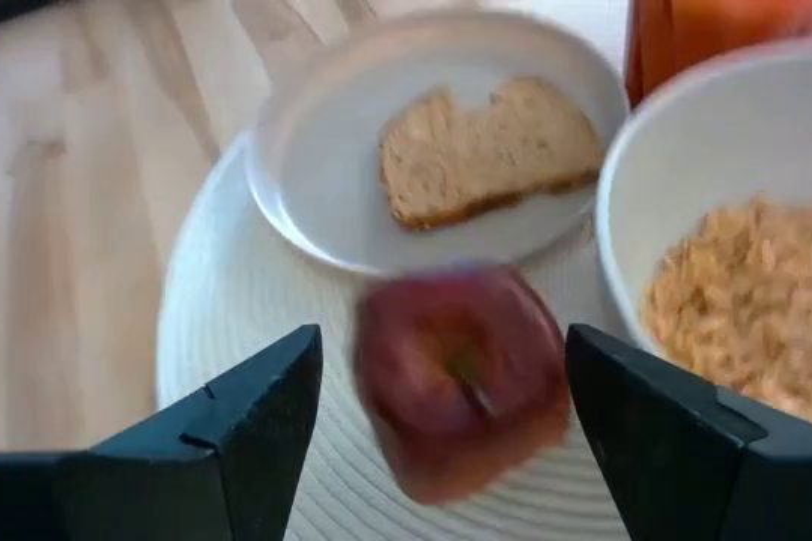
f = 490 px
Say whether I should move up or down, in my camera's view, to point at the bowl near x=770, y=122.
(A) down
(B) up
Answer:
B
Specify the displacement of the fingertips to the brown toast slice, resolved along the gripper's left-right, up-down and forward-back axes.
(A) 0.015 metres to the right; 0.023 metres up; 0.142 metres forward
(B) 0.015 metres to the right; 0.023 metres down; 0.142 metres forward
Answer:
A
How far should the hand move laterally to line up with the bowl near x=770, y=122?
(A) 0.113 metres to the left
(B) 0.113 metres to the right
Answer:
B
Is the bowl near x=770, y=122 beyond where the jaws end up after a 0.044 metres advance along their pointing direction?
(A) Yes
(B) No
Answer:
A
